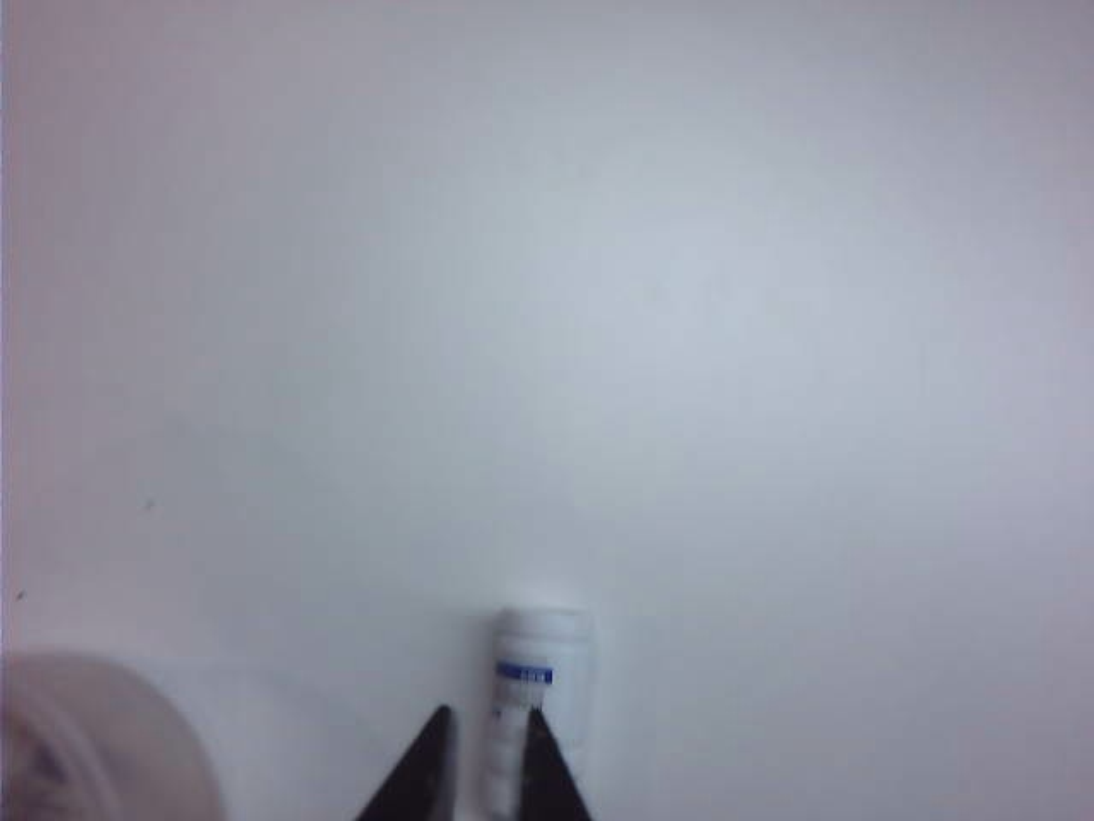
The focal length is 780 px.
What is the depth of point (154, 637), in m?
0.296
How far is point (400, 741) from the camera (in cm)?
28.3
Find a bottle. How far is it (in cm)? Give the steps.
Location: (541, 642)
Edge pixels: (491, 710), (588, 718)
Span in pixels = sqrt((588 - 491)**2 + (718 - 710)**2) = 97 px
Physical span ~ 3.3 cm
Depth = focal length * physical span / span in pixels = 780 * 3.3 / 97 = 26.5 cm
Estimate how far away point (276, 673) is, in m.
0.291
